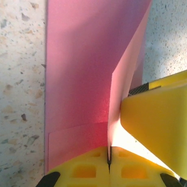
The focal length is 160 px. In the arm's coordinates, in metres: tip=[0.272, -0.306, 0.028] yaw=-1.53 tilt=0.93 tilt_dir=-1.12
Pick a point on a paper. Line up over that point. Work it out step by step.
Paper: at (78, 80)
Going straight down, the gripper lands at: (89, 146)
Gap right in the image ≈ -0.007 m
Gap up in the image ≈ 0.043 m
Image right, in the arm's axes = (cos(yaw), sin(yaw)) = (cos(-1.53), sin(-1.53)) = (0.041, -0.999)
Image up, in the arm's axes = (-sin(yaw), cos(yaw)) = (0.999, 0.041)
Move = gap right × image right + gap up × image up = -0.007 × (0.041, -0.999) + 0.043 × (0.999, 0.041) = (0.043, 0.009) m
Goal = tip + move = (0.272, -0.306) + (0.043, 0.009) = (0.315, -0.297) m
Distance to move = √(0.043² + 0.009²) = 0.044 m
Already lined up (within 0.02 m)? 0.044 ≥ 0.02, so no
